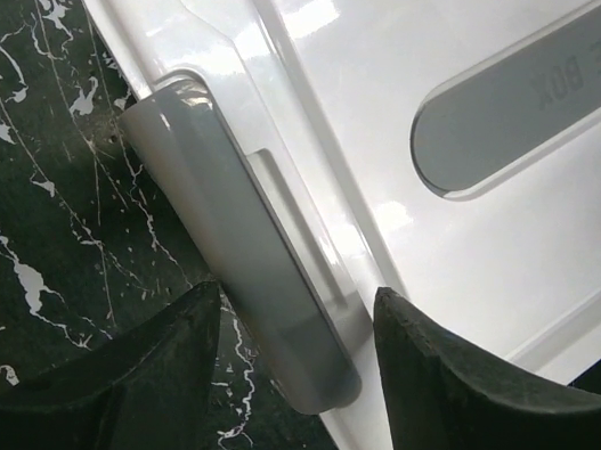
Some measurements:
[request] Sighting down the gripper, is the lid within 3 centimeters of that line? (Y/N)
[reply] N
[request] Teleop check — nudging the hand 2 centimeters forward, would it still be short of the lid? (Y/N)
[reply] Y
